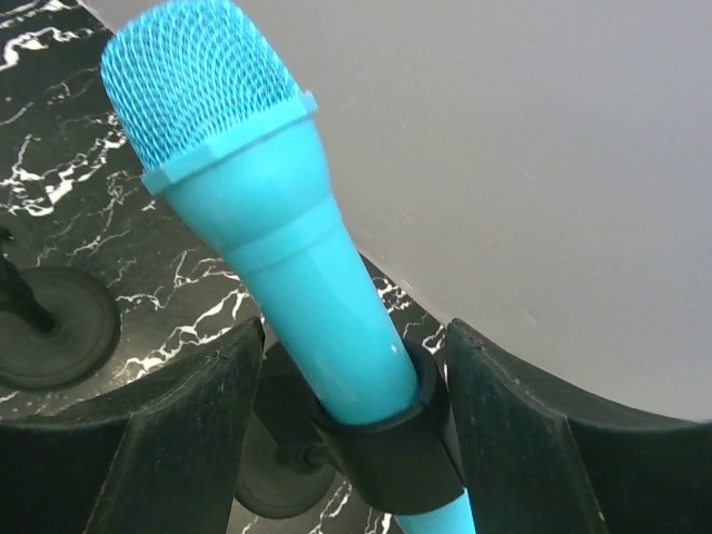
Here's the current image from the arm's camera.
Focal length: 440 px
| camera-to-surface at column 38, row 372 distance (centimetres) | 37 |
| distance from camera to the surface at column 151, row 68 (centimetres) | 10 |
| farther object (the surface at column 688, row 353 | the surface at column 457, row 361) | surface at column 688, row 353 |
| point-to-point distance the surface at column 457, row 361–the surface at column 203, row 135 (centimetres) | 9 |
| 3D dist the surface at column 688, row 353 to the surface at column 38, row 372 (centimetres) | 57 |
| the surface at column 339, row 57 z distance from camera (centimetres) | 37 |
